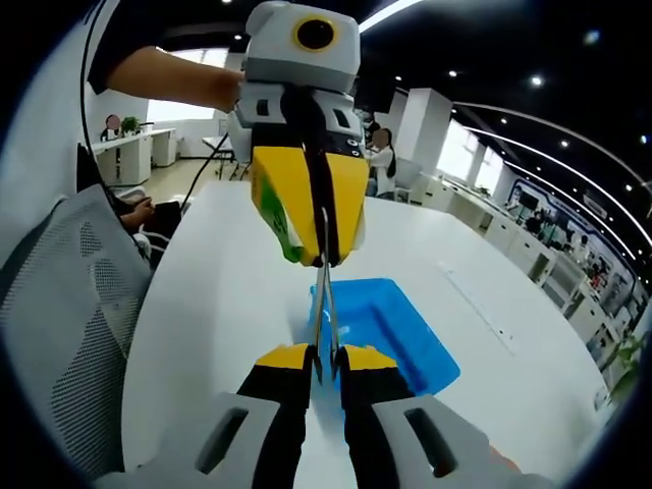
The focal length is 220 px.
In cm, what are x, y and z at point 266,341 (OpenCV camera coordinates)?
(-6.9, 10.4, 22.0)

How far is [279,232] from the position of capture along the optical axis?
0.090 m

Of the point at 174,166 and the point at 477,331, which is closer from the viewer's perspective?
the point at 477,331

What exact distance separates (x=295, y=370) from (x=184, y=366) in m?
0.172

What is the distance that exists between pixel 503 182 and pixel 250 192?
22.430 feet

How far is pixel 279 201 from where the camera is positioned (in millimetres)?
83

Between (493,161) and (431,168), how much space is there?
109.26 inches

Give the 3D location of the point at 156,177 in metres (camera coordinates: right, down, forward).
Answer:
(-2.646, -1.104, 2.404)

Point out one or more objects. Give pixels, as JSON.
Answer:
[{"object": "tweezers", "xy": [323, 307]}]

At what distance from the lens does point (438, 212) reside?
99.5 cm

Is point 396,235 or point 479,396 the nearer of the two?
point 479,396

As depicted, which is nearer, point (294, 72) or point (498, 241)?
point (294, 72)

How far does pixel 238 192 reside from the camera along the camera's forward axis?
578 mm

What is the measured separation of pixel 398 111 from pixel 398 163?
2843mm

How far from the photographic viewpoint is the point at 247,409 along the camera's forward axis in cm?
5.0

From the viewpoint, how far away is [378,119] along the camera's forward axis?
3854mm

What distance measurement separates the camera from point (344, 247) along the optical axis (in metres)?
0.084

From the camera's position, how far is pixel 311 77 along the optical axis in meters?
0.114
